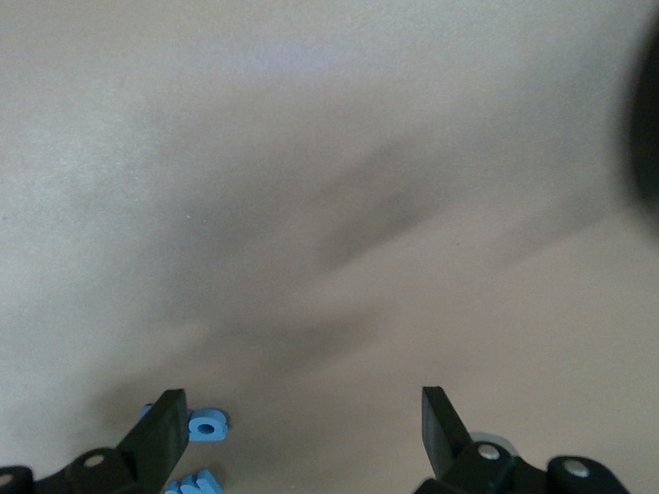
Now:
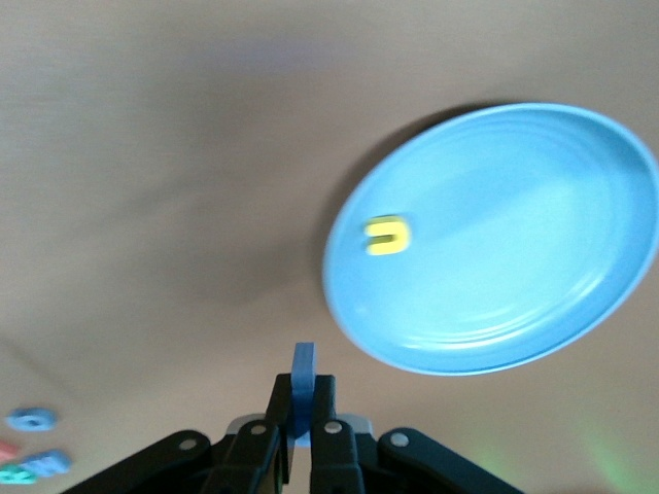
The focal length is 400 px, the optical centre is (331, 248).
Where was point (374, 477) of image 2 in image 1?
on the gripper
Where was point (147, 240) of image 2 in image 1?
[396, 103]
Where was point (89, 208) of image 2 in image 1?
[328, 57]
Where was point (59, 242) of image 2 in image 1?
[277, 120]
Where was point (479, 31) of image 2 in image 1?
out of view
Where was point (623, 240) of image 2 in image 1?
out of view
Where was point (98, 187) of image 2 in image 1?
[347, 20]
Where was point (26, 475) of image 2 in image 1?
out of view
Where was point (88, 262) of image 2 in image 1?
[308, 152]
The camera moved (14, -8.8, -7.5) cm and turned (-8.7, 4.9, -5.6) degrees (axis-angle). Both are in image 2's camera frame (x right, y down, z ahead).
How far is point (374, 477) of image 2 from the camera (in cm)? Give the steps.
Match in image 1: it moves with the camera, so can't triangulate
Estimated depth ≈ 10.7 cm
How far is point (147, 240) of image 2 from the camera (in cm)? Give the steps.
Match in image 1: (396, 103)
Lens distortion: small
With the camera's turn undone = (396, 103) rotated by (8.7, -4.9, 5.6) degrees = (382, 38)
Parallax in x = 382 − 147 = 235 px
Pixels from centre = 382 − 331 = 51 px
Depth = (focal length × move right − pixels from centre × move ahead) / parallax = (400 × 14 − 51 × (-7.5)) / 235 = (5600 − (-382.5)) / 235 = 5982.5 / 235 = 25.5 cm
